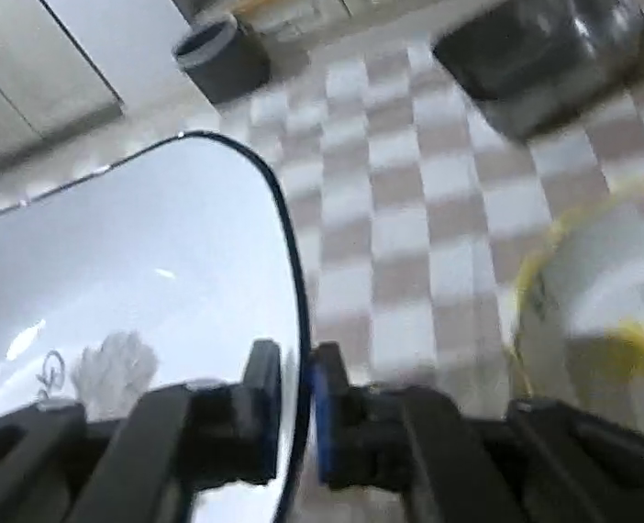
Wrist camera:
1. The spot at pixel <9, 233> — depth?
Close to 21.0 cm.
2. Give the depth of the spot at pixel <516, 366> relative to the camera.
It's roughly 29.0 cm from the lens.
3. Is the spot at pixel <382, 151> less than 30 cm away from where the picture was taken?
no
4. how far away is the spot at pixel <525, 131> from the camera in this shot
Looks like 42.9 cm.
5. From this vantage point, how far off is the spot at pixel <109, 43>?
Looks like 227.7 cm.
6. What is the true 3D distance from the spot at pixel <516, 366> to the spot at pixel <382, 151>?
Best guess: 24.4 cm.
